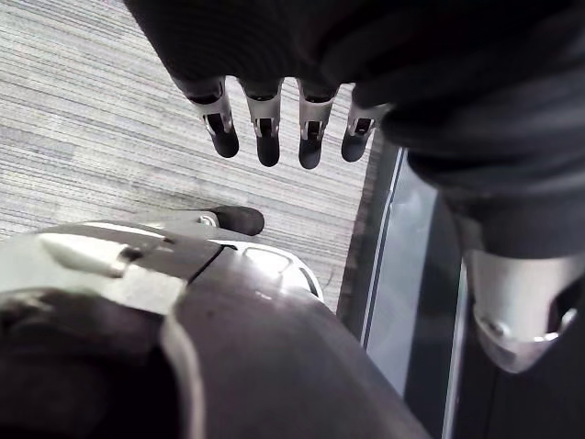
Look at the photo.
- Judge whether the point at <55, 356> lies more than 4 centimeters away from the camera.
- yes
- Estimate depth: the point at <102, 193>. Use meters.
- 0.507 meters
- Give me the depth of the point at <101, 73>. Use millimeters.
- 518 millimeters
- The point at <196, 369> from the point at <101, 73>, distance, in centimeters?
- 62.8 centimeters
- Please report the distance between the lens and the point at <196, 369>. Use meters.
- 0.067 meters
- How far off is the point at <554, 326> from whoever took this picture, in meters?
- 0.078 meters
